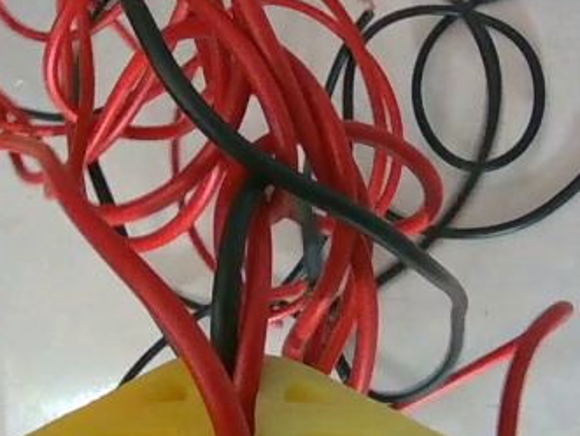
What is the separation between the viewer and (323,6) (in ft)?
0.818

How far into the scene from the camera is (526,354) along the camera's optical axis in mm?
192

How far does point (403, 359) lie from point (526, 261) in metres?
0.046

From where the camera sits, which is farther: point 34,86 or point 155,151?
point 34,86

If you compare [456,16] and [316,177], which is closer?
[316,177]

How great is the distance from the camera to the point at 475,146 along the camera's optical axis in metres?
0.214

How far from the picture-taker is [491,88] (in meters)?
0.213

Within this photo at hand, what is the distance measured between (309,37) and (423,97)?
2.05 inches

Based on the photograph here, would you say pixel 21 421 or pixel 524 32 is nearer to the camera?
pixel 524 32

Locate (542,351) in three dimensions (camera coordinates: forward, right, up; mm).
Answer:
(196, 67, -35)

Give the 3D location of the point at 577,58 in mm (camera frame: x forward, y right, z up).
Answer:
(205, 84, 47)

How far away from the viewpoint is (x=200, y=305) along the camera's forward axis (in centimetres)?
25.2

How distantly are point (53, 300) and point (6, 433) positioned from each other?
5.8 cm

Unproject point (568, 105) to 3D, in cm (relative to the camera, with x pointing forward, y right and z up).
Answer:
(20.4, 8.0, 3.3)

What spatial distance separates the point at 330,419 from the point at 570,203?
14.4 centimetres

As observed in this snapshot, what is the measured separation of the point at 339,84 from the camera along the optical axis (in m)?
0.240

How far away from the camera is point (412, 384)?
0.210 meters

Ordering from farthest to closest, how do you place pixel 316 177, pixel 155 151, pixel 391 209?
pixel 155 151, pixel 391 209, pixel 316 177

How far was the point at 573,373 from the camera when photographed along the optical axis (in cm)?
19.1

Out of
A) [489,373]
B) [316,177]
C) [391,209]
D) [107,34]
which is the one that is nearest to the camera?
[316,177]

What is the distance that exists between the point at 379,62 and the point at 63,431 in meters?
0.188

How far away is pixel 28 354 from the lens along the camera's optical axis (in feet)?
0.949
